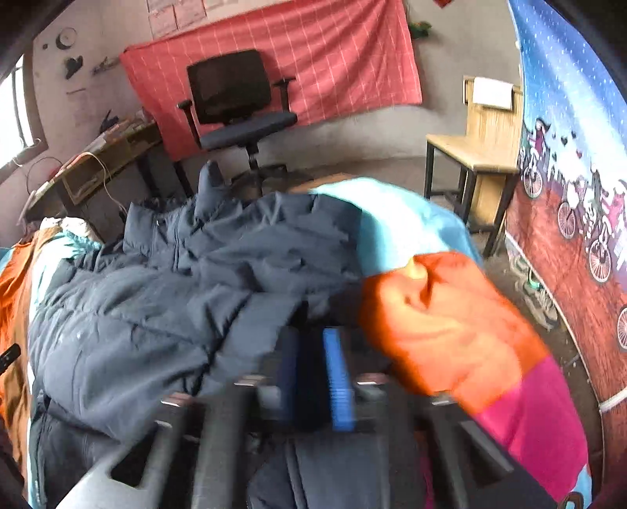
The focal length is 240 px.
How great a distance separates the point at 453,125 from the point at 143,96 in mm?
2285

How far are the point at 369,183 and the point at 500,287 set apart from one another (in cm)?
77.5

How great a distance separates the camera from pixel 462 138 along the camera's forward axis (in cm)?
75.4

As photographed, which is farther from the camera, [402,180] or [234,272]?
[402,180]

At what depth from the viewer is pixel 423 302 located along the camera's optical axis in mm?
213

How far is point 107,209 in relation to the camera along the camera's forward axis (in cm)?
107.0

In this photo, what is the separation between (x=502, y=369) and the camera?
139 mm

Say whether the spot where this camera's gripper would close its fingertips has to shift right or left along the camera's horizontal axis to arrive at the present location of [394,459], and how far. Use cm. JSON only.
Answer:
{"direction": "right", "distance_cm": 1.9}

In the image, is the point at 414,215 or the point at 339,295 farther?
the point at 414,215

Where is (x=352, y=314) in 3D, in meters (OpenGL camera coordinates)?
(0.038, -0.037, -0.210)

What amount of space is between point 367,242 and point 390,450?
257 mm

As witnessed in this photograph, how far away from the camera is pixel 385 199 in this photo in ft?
1.048

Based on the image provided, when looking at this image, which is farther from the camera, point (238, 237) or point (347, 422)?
point (238, 237)

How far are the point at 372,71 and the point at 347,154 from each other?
26.67 inches

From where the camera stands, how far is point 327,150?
1574 mm

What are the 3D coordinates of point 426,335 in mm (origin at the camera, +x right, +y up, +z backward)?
(102, -55, -187)

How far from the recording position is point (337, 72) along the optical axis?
115.1 cm

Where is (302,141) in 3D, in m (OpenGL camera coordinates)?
(-0.050, 0.919, -1.514)

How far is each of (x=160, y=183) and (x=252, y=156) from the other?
951mm

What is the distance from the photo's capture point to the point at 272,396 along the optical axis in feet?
0.225

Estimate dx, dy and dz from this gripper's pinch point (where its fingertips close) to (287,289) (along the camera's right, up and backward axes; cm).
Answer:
(-2.1, 2.0, -9.4)

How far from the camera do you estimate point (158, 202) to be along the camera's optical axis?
14.73 inches

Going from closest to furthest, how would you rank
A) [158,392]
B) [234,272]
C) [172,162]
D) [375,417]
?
[375,417] < [158,392] < [234,272] < [172,162]

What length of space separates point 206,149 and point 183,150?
574 millimetres

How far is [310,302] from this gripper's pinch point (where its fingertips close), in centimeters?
7.4

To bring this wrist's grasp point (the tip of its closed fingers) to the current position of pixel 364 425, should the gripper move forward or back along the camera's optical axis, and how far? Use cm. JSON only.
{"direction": "back", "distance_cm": 6.6}

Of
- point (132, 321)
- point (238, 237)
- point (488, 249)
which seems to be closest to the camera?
point (132, 321)
